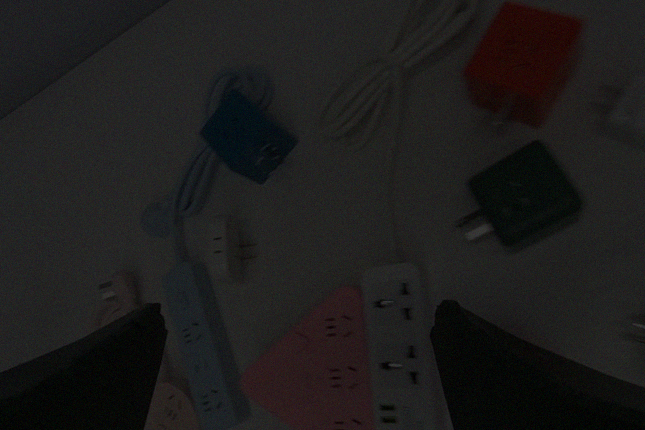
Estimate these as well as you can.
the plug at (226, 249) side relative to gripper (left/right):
left
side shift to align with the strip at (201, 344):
0.094 meters to the left
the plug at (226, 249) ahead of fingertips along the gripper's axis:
0.210 meters
